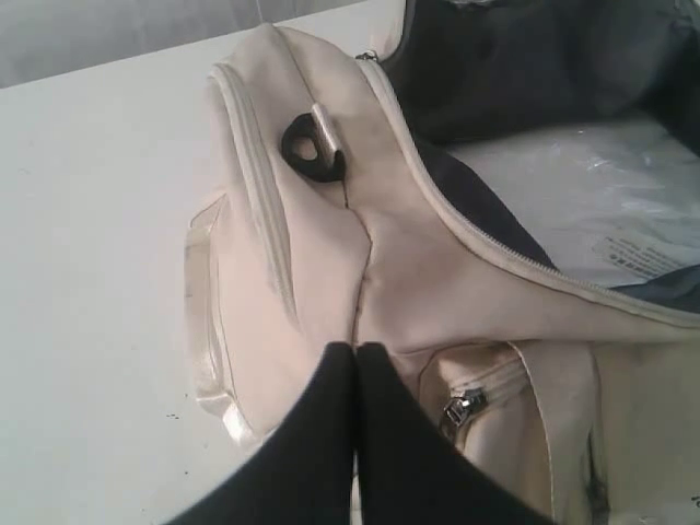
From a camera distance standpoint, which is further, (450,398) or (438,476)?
(450,398)

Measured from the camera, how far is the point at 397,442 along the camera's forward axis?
0.077 m

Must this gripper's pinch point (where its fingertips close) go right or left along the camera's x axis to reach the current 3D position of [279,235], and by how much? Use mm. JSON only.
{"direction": "left", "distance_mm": 33}

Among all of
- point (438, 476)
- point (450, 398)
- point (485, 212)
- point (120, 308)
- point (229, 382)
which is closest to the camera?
point (438, 476)

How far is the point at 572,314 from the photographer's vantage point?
0.754 feet

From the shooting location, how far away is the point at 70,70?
2.199 feet

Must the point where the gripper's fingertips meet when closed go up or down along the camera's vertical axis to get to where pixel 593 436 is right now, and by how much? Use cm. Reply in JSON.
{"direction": "down", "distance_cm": 6.3}

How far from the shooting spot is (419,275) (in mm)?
228

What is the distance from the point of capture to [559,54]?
438 millimetres

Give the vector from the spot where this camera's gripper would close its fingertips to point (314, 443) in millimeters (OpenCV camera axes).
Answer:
(-7, -3, -43)

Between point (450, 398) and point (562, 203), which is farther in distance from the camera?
point (562, 203)

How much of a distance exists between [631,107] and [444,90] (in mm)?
154

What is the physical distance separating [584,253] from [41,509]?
393 mm

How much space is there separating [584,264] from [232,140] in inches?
9.72

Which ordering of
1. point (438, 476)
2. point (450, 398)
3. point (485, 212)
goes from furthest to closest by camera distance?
point (485, 212)
point (450, 398)
point (438, 476)

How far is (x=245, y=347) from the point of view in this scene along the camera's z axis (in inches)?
13.35

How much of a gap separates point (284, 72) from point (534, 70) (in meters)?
0.232

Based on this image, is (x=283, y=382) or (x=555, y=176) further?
(x=555, y=176)

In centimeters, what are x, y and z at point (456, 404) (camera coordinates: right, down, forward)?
(4.5, 6.9, 22.5)

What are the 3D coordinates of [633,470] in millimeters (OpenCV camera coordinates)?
(147, 120, 280)

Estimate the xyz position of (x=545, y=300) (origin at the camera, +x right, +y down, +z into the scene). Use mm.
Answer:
(83, 26, 230)

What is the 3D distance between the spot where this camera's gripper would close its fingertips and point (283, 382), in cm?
20.4

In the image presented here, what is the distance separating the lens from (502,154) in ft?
1.484

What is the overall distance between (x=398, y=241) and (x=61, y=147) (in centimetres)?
45.0

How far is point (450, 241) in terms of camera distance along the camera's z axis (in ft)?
0.796

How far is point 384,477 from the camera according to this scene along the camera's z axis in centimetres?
6.9

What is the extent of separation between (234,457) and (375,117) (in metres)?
0.236
